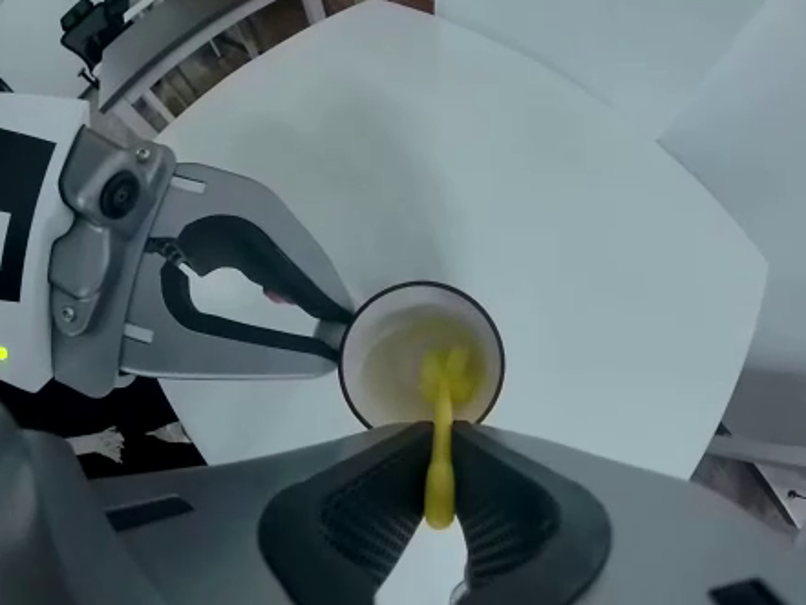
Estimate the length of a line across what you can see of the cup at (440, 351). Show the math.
Real size ≈ 8.5 cm
Endpoints: (341, 357), (504, 348)
Size in the image = sqrt((504 - 341)^2 + (357 - 348)^2) = 163 px
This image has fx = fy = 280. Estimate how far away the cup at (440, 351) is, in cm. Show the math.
Distance from the camera = focal length * real size / size in the image = 280 * 8.5 / 163 = 14.6 cm
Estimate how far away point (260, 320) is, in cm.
21.9
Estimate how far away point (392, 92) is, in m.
0.291
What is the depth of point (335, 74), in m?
0.302
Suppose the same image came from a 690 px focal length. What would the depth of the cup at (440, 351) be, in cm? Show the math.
Distance from the camera = focal length * real size / size in the image = 690 * 8.5 / 163 = 36.0 cm
